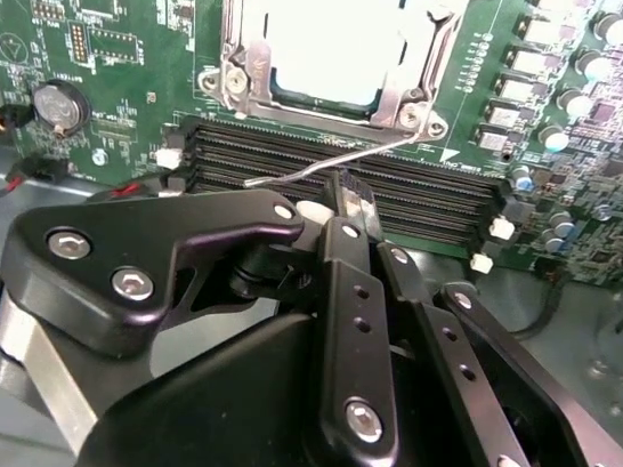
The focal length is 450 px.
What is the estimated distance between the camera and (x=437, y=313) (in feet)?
0.332

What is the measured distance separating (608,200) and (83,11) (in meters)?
0.230

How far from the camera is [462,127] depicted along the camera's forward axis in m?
0.182

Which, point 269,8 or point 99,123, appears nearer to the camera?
point 269,8

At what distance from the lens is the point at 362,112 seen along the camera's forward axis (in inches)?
7.11

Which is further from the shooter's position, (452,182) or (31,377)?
(452,182)

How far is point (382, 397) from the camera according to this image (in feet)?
0.228

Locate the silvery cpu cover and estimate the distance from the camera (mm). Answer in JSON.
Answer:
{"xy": [240, 46], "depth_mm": 167}

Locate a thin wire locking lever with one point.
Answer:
[332, 162]

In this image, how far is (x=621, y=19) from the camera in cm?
14.6

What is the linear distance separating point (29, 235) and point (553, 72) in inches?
6.86

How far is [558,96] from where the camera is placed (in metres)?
0.170

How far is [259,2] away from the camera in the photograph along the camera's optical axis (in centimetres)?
15.6

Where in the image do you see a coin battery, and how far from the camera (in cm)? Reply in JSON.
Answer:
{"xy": [56, 104], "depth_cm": 19.2}

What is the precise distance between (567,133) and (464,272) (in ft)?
0.255

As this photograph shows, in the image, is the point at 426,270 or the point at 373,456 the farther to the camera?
the point at 426,270

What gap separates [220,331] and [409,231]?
9.9 centimetres

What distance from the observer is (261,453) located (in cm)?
6.0

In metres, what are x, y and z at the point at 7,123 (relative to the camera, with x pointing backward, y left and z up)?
(-0.190, 0.131, 0.047)

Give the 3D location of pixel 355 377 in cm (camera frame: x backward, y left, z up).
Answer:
(-7.1, -0.7, -2.3)
